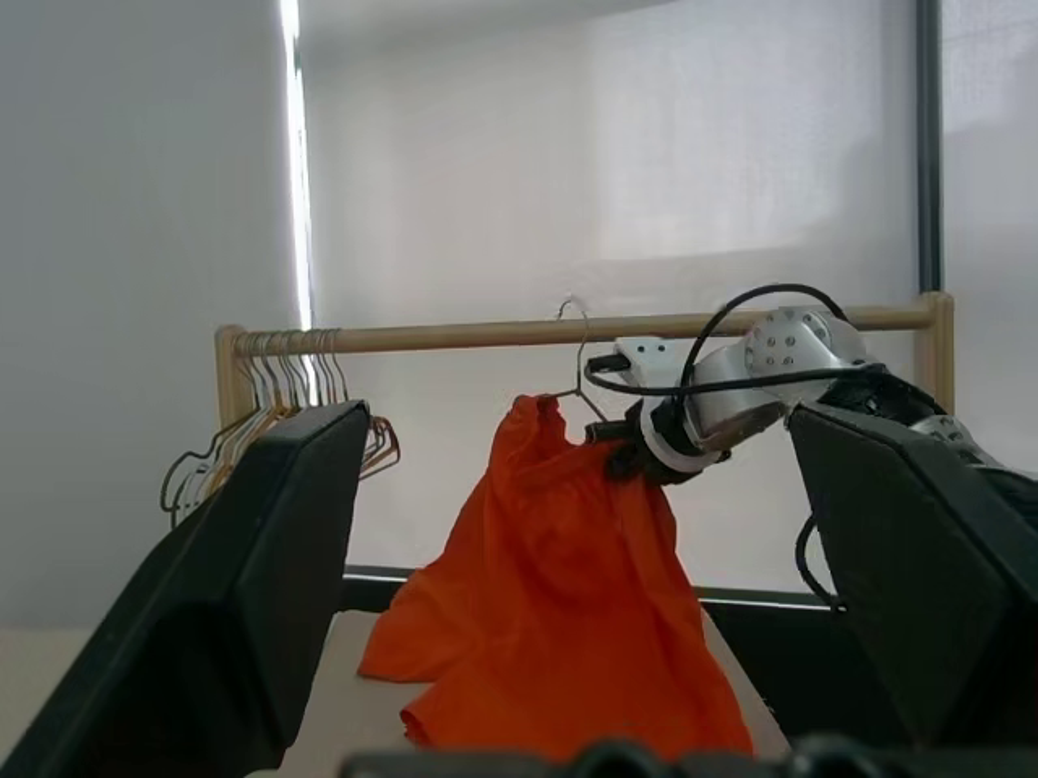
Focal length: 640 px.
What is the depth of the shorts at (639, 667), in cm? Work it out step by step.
Physical size: about 31.7 cm
Edge pixels: (444, 546), (750, 736)
Apparent size = sqrt((750 - 444)^2 + (736 - 546)^2) = 360 px
Distance from the camera = focal length * physical size / apparent size = 640 * 31.7 / 360 = 56.4 cm
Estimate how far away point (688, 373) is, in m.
0.44
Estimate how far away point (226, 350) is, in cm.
76.6
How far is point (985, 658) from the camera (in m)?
0.06
